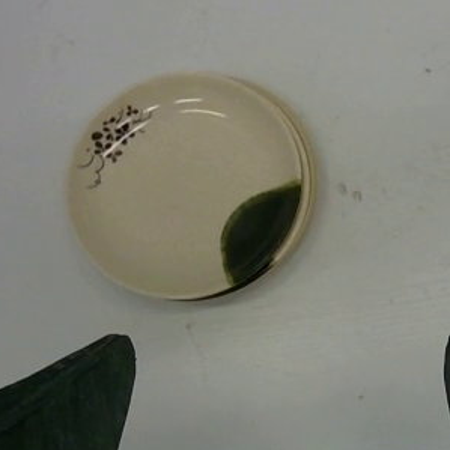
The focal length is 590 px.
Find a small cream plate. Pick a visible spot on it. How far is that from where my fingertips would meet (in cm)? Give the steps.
Where the fingertips would meet: at (286, 348), depth ≈ 14.9 cm
Small cream plate: at (193, 173), depth ≈ 38.5 cm
Forward = object depth - fingertip depth = 38.5 - 14.9 = 23.6 cm
Right of the fingertips ≈ -7.0 cm
Down from the fingertips ≈ -8.8 cm
Total distance = √(forward² + right² + down²) = √(23.6² + (-7.0)² + (-8.8)²) = 26.1 cm
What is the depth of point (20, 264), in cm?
41.6
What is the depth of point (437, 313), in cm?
37.2
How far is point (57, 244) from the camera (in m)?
0.414
